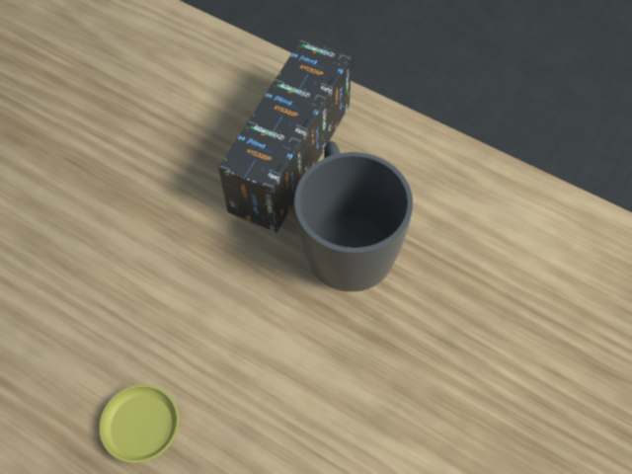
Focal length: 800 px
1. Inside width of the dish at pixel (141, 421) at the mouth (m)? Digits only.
0.06
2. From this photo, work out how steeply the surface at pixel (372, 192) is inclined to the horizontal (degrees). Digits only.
85
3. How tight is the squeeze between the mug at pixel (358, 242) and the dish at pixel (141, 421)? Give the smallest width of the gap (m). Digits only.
0.16
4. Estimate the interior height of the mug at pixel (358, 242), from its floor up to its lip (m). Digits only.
0.09
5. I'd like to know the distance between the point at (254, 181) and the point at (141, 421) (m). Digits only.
0.22
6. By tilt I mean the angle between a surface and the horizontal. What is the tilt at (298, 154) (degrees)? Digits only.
89
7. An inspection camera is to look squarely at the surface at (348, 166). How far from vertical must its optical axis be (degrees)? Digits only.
88
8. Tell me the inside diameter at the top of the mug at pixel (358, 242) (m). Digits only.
0.09
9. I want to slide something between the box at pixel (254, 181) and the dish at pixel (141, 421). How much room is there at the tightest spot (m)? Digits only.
0.18
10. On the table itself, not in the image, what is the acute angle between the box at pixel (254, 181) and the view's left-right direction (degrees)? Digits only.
65
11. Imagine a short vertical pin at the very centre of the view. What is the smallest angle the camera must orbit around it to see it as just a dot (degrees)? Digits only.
29
